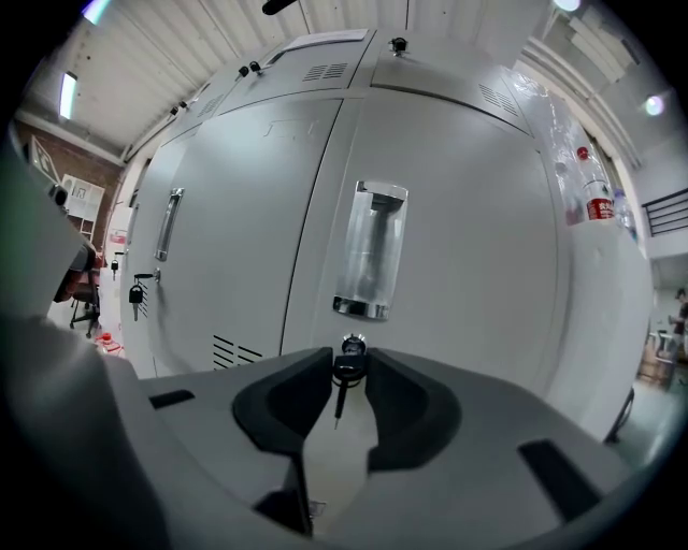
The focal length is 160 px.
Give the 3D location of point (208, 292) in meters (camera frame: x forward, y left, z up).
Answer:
(0.151, 0.158, -0.024)

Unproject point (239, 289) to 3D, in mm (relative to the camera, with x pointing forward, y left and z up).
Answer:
(148, 110, -18)

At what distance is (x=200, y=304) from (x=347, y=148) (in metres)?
0.241

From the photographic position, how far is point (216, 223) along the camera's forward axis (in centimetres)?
15.6

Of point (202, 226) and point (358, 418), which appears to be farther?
point (202, 226)

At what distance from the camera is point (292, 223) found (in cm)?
14.6

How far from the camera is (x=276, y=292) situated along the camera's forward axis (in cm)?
14.4

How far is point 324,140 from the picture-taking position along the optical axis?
0.492ft

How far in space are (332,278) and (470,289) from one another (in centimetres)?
12.1

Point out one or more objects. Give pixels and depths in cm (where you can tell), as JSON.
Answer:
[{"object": "recessed metal handle", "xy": [370, 248], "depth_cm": 13.2}, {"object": "black key", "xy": [345, 372]}, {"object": "locker door", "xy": [473, 269], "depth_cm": 12.2}, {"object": "bottle", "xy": [597, 184]}]

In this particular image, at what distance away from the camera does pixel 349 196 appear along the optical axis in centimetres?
14.0

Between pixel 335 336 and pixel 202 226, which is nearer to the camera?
pixel 335 336

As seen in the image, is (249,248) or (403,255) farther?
(249,248)

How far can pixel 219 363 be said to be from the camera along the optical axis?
0.477 ft

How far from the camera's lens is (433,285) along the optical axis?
0.125m

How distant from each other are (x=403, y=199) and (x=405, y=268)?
61mm

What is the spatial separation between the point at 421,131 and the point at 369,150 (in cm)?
6.8

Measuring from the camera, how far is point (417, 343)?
0.123 m
